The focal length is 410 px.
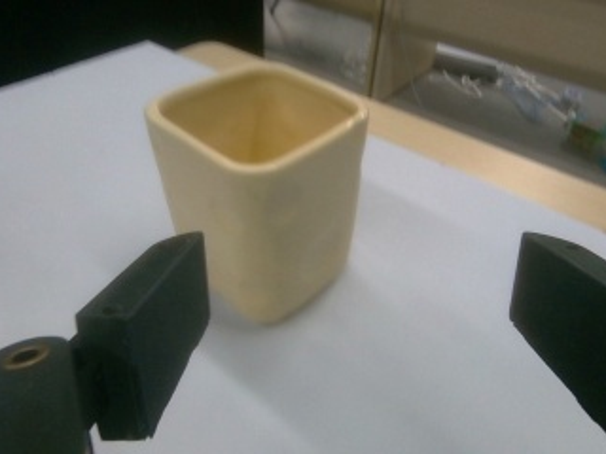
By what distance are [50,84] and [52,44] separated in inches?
13.43

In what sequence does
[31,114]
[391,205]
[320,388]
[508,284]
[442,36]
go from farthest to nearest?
[442,36], [31,114], [391,205], [508,284], [320,388]

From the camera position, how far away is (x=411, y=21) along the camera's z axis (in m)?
1.501

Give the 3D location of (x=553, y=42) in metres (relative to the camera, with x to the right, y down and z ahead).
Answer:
(0.800, -0.589, 1.268)

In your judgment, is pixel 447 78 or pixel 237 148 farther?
pixel 447 78

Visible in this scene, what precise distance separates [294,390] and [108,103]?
0.333m

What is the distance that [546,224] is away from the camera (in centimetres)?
29.8

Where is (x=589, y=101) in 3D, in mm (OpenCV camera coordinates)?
(1223, -537, 1689)

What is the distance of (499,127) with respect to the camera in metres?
1.725

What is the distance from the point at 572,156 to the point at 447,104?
56.1cm

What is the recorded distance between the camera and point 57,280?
0.822 feet

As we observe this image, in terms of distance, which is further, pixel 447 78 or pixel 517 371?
pixel 447 78

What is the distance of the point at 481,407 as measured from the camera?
7.89 inches

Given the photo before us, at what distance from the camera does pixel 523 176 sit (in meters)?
0.380

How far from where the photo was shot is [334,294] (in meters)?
0.249

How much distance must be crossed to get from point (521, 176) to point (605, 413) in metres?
0.358

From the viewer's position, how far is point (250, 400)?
202 mm

